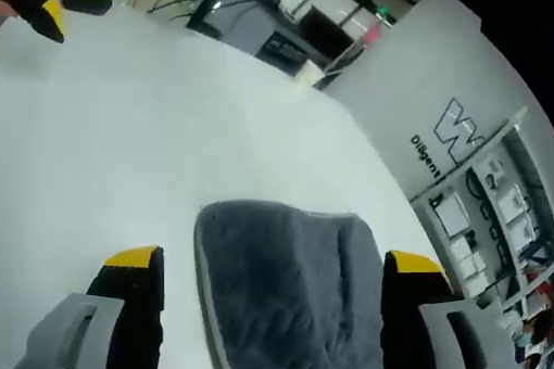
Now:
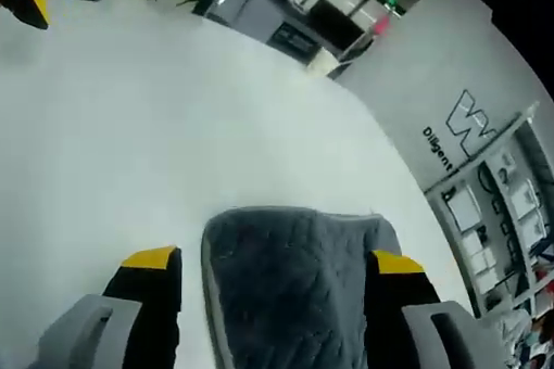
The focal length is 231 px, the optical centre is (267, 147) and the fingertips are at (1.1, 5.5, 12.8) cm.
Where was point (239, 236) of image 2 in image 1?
[224, 227]
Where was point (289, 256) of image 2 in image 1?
[270, 246]
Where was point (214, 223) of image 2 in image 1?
[205, 212]
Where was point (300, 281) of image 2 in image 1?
[280, 270]
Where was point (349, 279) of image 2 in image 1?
[322, 269]
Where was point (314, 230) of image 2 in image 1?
[291, 225]
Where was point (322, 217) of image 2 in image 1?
[298, 213]
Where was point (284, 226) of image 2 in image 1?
[265, 218]
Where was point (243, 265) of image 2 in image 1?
[230, 253]
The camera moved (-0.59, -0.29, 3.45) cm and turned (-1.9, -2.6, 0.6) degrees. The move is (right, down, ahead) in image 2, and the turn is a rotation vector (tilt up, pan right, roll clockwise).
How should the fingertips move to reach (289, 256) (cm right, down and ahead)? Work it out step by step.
Match in image 1: (270, 246)
Lens distortion: too large to triangulate
Depth ≈ 15.4 cm
Right of the camera ≈ 1.6 cm
Down from the camera ≈ 7.9 cm
From the fingertips = (right, down, depth) − fingertips = (1.6, 7.9, 15.4) − (1.1, 5.5, 12.8) = (0.5, 2.4, 2.6) cm
If I closed now, would that point be between the fingertips? no
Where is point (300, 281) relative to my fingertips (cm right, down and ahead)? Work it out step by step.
Match in image 1: (280, 270)
Lens distortion: too large to triangulate
Depth ≈ 14.2 cm
Right of the camera ≈ 2.3 cm
Down from the camera ≈ 9.5 cm
From the fingertips = (right, down, depth) − fingertips = (2.3, 9.5, 14.2) − (1.1, 5.5, 12.8) = (1.2, 4.0, 1.4) cm
If I closed now, would that point be between the fingertips? no
